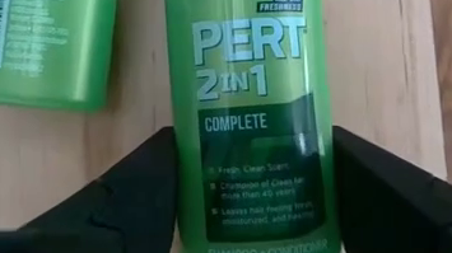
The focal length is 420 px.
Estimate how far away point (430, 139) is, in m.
0.109
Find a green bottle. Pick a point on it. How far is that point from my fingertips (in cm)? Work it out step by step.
Where the fingertips would meet: at (259, 140), depth: about 10.9 cm
Green bottle: at (259, 233), depth: about 8.1 cm
Ahead = object depth - fingertip depth = 8.1 - 10.9 = -2.8 cm
Right of the fingertips: about -0.3 cm
Down from the fingertips: about 1.4 cm
Straight-line distance = sqrt(ahead^2 + right^2 + down^2) = sqrt((-2.8)^2 + (-0.3)^2 + 1.4^2) = 3.1 cm
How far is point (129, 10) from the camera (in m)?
0.118
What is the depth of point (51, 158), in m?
0.115
